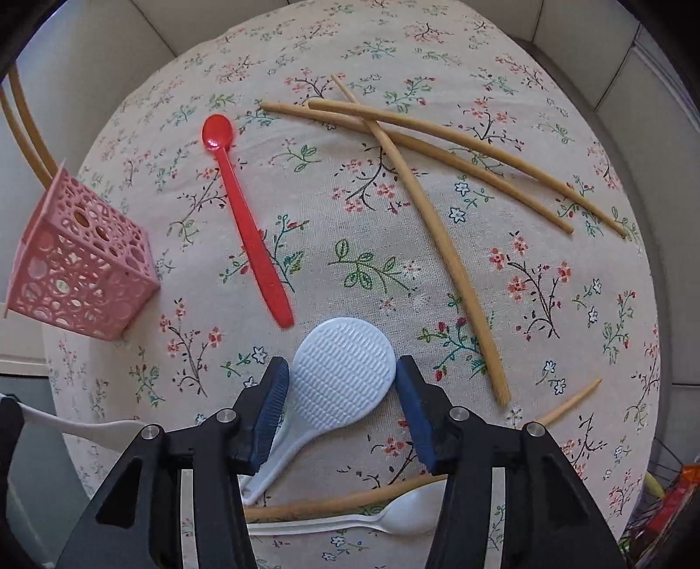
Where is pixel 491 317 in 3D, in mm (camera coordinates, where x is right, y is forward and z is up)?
(75, 119, -11)

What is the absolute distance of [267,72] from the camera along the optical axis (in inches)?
7.17

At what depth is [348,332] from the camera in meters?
0.13

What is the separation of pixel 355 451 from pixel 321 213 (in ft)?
0.42

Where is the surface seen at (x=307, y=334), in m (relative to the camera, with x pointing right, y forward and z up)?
(-0.017, 0.133, -0.019)

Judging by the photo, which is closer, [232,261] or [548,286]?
[548,286]

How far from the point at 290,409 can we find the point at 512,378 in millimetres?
115

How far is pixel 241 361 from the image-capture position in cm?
13.7

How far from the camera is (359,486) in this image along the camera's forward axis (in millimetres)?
117

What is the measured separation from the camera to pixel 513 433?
0.220ft

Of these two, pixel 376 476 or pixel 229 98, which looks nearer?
pixel 376 476

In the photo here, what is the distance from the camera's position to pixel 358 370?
122mm

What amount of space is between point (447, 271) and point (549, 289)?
0.202ft

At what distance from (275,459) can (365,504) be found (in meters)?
0.06

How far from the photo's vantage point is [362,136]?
15.3cm

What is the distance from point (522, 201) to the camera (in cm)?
12.3

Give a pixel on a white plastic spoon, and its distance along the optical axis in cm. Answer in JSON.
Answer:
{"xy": [394, 512], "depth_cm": 10.3}

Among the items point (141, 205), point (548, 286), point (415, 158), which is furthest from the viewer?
point (141, 205)
